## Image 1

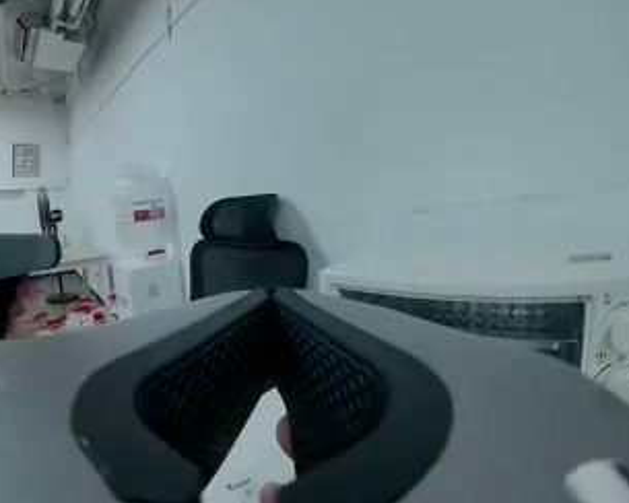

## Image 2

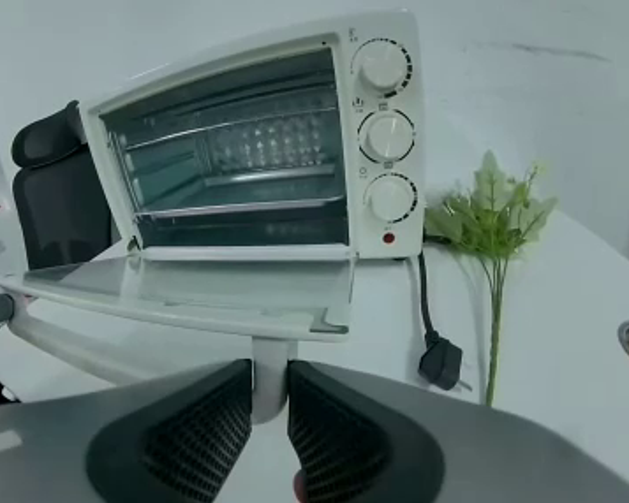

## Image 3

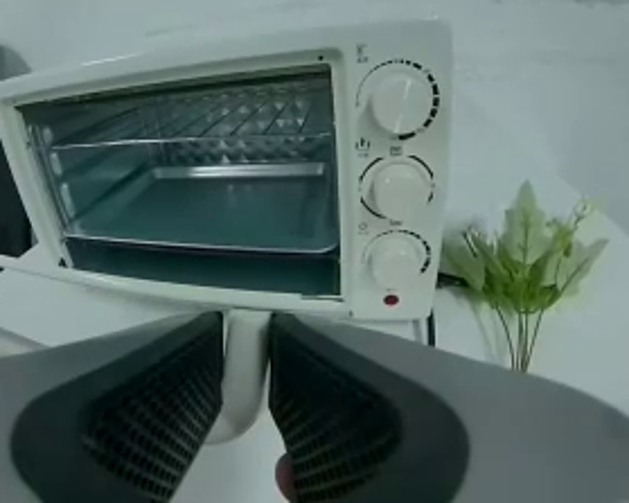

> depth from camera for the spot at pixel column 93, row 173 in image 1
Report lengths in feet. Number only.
9.0
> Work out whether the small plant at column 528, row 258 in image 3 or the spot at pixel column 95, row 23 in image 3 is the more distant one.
spot at pixel column 95, row 23 in image 3
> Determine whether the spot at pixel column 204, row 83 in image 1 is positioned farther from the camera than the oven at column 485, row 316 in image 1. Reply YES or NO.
YES.
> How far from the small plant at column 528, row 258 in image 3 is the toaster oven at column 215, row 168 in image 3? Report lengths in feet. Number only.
1.3
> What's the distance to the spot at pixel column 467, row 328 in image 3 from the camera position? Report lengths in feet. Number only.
1.1
